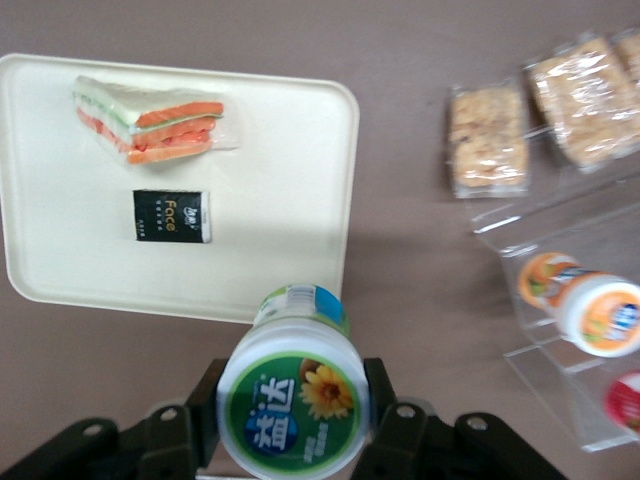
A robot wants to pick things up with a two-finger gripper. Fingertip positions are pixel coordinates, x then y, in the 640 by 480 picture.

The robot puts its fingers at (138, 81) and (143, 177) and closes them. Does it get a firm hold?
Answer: Yes

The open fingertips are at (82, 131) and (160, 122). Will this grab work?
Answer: No

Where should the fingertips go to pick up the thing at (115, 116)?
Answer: [[115, 172], [123, 74]]

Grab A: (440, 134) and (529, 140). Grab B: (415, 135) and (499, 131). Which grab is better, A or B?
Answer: A

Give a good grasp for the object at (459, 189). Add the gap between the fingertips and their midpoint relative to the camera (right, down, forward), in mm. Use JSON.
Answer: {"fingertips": [[439, 138], [530, 141]], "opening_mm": 88, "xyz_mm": [155, -98, 371]}

